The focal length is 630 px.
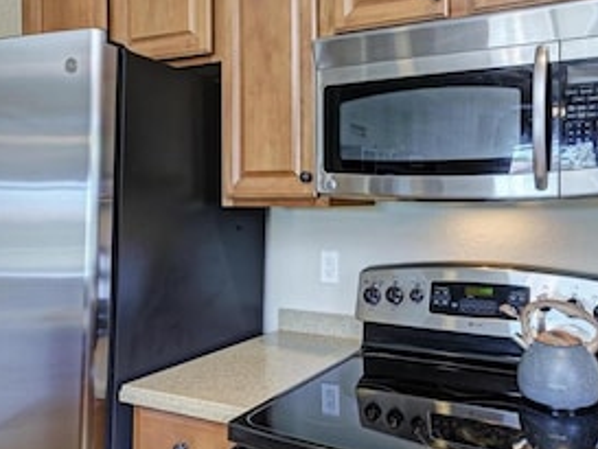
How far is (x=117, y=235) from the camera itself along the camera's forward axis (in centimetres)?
160

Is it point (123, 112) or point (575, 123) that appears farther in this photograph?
point (123, 112)

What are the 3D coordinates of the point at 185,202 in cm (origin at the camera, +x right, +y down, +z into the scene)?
(-30, -6, 180)

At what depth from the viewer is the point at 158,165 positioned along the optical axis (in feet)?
5.62

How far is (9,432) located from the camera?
169cm

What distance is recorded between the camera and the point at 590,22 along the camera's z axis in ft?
3.94

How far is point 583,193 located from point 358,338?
964mm

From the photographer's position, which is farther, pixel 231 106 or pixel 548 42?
pixel 231 106

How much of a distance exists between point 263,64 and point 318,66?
194 mm

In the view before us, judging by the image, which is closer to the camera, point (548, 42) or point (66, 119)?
point (548, 42)

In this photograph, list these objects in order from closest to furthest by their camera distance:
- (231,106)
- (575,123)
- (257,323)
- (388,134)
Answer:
1. (575,123)
2. (388,134)
3. (231,106)
4. (257,323)

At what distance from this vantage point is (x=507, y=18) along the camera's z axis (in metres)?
1.30

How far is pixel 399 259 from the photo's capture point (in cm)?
190

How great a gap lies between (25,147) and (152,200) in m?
0.31

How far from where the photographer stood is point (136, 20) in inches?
78.2

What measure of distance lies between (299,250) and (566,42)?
3.74 ft

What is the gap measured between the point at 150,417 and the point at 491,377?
0.84 m

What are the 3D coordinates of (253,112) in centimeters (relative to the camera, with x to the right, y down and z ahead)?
(-12, -31, 177)

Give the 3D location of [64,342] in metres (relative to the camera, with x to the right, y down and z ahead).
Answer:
(-0.53, 0.27, 1.59)

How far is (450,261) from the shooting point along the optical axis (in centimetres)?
178

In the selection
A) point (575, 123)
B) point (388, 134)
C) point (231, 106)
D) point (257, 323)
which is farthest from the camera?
point (257, 323)

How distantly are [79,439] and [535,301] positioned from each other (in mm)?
1130

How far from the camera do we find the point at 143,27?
1.97 m
